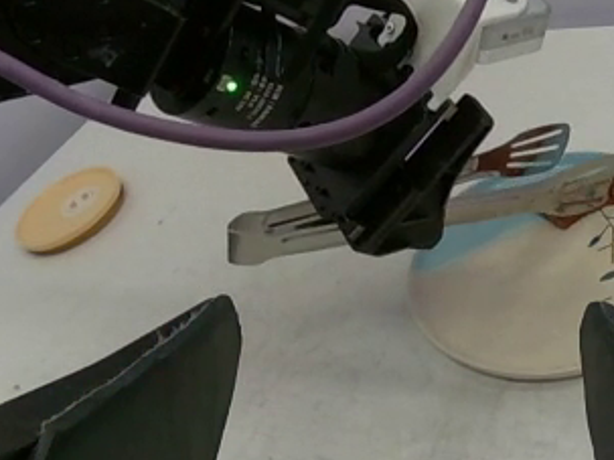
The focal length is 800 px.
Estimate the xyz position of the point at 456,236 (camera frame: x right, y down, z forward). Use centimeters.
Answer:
(11.2, 0.4, 58.2)

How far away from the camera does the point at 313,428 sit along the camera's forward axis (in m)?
0.517

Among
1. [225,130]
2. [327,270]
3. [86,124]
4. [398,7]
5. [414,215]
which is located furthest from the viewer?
[86,124]

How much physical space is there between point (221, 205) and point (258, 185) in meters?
0.038

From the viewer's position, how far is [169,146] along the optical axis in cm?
88.9

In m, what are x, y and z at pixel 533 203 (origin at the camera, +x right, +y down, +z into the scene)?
(0.156, -0.018, 0.530)

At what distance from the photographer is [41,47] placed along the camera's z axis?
303mm

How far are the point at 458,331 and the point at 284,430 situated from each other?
131 millimetres

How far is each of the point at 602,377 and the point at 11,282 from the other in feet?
2.480

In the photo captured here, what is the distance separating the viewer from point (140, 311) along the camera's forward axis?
0.689 m

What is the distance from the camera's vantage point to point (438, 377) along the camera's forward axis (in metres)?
0.503

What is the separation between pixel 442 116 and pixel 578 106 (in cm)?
31.5

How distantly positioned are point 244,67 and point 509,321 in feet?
0.869

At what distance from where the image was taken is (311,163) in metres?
0.429

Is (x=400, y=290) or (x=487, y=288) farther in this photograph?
(x=400, y=290)

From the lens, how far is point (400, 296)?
0.572 metres

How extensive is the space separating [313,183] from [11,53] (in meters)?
0.170

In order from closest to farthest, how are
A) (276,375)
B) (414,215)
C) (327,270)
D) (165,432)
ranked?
(165,432)
(414,215)
(276,375)
(327,270)

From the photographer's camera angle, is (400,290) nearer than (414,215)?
No

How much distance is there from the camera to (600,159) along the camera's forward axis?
21.33 inches

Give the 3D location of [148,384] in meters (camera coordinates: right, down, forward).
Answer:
(-0.021, 0.021, 0.111)

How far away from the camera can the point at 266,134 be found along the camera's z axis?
30.0 centimetres

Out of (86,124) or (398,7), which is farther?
(86,124)
